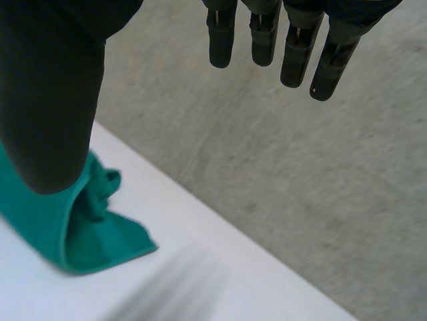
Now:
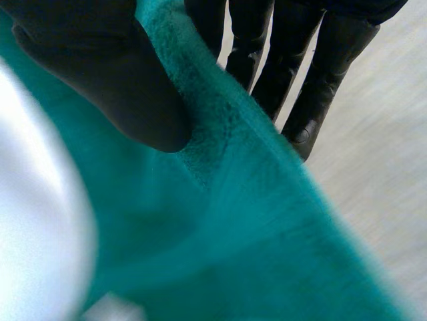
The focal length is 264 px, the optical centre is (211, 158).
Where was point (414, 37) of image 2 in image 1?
out of view
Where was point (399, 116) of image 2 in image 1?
[405, 40]
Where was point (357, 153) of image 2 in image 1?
[367, 86]
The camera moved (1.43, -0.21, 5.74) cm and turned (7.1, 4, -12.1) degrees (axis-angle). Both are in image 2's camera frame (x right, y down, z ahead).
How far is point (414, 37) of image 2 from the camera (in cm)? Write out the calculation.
In image 1: out of view, so can't triangulate
Depth by eye ≈ 53.4 cm
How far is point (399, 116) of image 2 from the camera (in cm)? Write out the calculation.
In image 1: (405, 40)
Lens distortion: small
Corrected for the turn = (405, 40) rotated by (-7.1, -4, 12.1) degrees = (387, 119)
Shift in x = 387 - 399 = -12 px
Pixels from centre = 387 - 211 = 176 px
Depth = (focal length × move right - pixels from centre × move ahead) / shift = (264 × 1.43 - 176 × 5.74) / (-12) = (377.52 - 1010.24) / (-12) = -632.72 / (-12) = 52.7 cm
